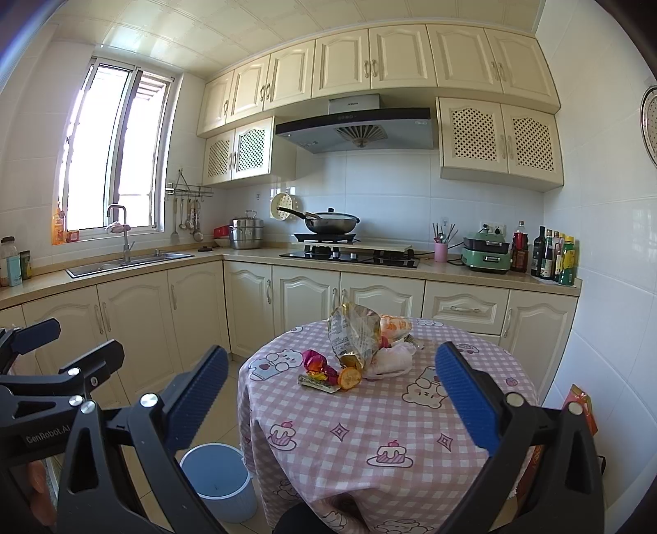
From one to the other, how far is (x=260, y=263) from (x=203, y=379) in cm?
137.6

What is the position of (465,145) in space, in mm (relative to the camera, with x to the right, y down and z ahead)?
(722, -699, 1097)

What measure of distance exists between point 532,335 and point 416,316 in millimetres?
605

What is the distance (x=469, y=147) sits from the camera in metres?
1.088

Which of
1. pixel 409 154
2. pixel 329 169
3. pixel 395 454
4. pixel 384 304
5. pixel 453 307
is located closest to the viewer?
pixel 395 454

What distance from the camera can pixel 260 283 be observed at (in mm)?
1436

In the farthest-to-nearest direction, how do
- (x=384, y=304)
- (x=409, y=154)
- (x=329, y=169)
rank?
(x=329, y=169) > (x=409, y=154) > (x=384, y=304)

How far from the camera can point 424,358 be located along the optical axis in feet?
1.622

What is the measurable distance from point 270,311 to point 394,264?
0.753 metres

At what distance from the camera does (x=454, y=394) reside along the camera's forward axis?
89mm

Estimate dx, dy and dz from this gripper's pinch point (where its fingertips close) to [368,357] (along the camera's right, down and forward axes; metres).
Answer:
(0.054, 0.088, 0.236)

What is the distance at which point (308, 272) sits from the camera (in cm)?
130.0

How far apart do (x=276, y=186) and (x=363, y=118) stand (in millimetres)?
1047

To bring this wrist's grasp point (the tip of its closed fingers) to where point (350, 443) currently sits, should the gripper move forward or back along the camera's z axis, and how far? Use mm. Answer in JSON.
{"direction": "forward", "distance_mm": 141}

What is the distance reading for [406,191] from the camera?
1562 millimetres

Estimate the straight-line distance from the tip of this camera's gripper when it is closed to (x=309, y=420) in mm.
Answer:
254

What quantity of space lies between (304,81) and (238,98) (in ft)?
1.898

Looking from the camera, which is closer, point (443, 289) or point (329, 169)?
point (443, 289)

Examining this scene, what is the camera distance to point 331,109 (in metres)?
1.285

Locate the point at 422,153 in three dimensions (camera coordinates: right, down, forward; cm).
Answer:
(60.8, -80.8, 147.6)

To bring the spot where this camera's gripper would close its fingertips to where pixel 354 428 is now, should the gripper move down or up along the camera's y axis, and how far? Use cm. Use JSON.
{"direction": "down", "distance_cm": 17.3}

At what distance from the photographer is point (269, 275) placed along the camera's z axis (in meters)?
1.403

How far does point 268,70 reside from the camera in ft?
4.404

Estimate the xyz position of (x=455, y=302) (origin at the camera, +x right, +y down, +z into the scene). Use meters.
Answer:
(0.553, 0.125, 1.031)

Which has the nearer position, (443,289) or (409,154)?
(443,289)

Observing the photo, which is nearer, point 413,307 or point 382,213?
point 413,307

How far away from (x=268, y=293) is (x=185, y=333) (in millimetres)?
568
